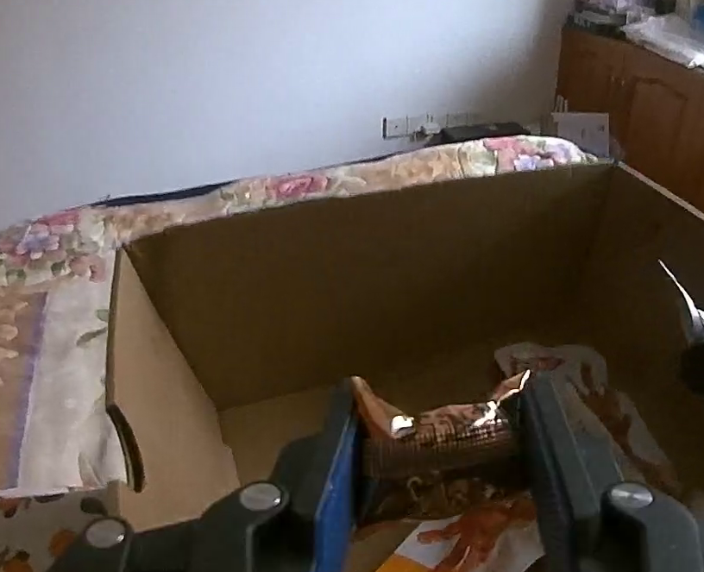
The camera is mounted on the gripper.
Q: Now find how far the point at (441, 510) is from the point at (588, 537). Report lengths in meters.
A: 0.041 meters.
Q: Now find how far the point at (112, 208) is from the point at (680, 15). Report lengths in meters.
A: 1.957 meters.
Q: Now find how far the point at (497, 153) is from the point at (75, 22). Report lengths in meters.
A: 1.430 meters.
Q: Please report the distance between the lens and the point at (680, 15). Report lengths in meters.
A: 1.497 meters.
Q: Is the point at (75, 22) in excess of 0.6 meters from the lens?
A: Yes.
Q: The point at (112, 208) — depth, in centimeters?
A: 107.3 centimeters.
